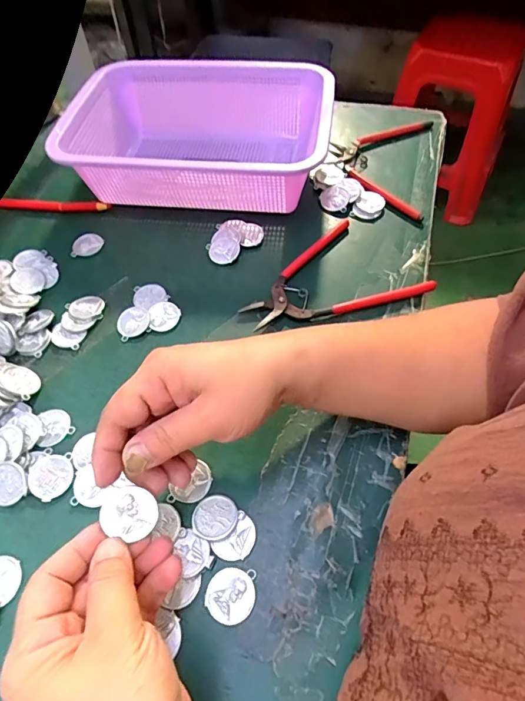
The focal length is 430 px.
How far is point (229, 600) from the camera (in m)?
0.26
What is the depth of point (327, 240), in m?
0.40
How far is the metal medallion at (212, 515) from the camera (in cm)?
28.5
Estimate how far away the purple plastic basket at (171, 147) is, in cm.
46.3
